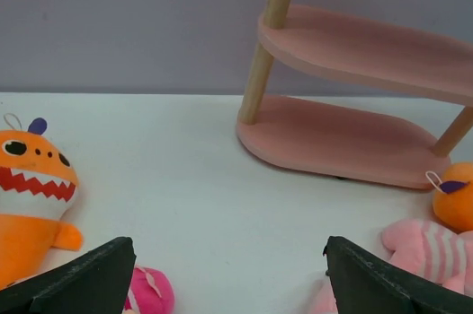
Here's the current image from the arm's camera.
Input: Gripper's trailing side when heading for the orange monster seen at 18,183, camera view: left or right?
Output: Right
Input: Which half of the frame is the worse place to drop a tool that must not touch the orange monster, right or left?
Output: Left
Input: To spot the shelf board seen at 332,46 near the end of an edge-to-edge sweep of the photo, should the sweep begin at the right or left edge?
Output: Left
